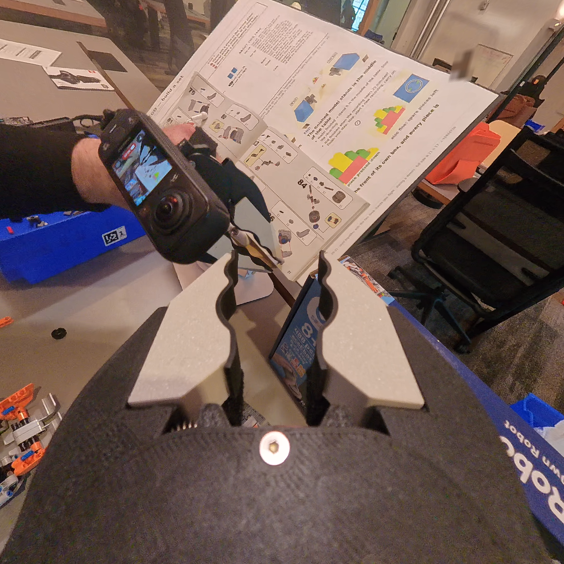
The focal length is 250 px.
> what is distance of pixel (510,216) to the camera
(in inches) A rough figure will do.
39 inches.
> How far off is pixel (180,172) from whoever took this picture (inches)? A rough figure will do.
5 inches.
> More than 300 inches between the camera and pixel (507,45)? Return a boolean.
False
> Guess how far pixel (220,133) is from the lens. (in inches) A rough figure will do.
14 inches.
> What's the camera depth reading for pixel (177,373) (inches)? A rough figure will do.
3 inches.
